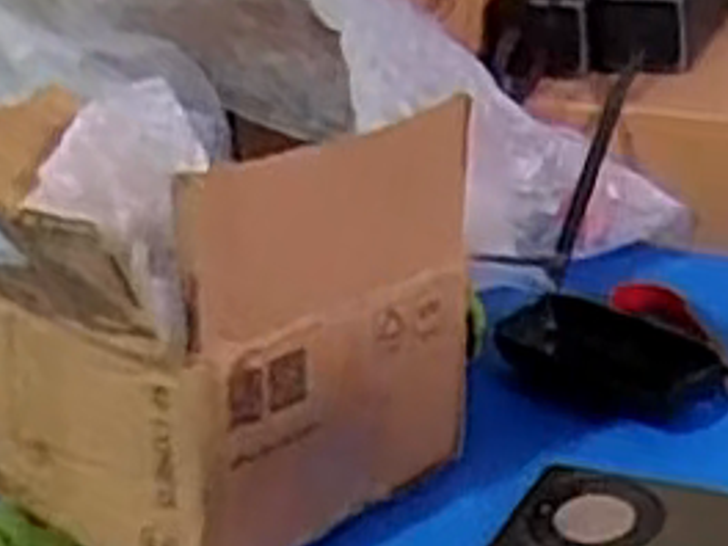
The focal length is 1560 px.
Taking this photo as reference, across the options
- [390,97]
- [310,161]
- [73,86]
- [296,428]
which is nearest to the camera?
[310,161]

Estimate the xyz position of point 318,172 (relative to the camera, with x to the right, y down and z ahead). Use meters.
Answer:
(-0.016, -0.035, 0.551)

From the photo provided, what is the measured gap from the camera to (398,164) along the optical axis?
0.58 metres

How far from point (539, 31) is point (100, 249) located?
1.292ft

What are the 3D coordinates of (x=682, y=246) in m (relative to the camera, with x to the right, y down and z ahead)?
(0.170, -0.014, 0.822)

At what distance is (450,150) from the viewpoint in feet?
1.99

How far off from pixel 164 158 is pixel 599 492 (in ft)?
0.87

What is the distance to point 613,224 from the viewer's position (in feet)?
2.65

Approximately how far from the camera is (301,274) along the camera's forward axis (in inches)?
22.63

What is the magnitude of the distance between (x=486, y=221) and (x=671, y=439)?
0.17 metres

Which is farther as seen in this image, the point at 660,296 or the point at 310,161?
the point at 660,296

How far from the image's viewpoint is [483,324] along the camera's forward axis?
2.458ft

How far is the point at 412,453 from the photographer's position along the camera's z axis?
0.66m

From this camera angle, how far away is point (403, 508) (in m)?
0.65

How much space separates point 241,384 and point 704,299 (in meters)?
0.30

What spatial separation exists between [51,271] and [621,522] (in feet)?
0.77

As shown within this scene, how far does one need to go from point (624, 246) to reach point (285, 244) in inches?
11.52

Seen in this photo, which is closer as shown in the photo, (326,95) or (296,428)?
(296,428)

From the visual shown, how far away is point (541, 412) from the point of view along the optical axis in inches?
27.82

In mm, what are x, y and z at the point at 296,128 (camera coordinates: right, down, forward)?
(-38, -83, 899)

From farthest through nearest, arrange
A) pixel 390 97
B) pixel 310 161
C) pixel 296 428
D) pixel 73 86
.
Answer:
pixel 73 86, pixel 390 97, pixel 296 428, pixel 310 161

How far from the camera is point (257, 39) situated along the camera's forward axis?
2.812 ft

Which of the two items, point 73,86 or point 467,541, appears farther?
point 73,86
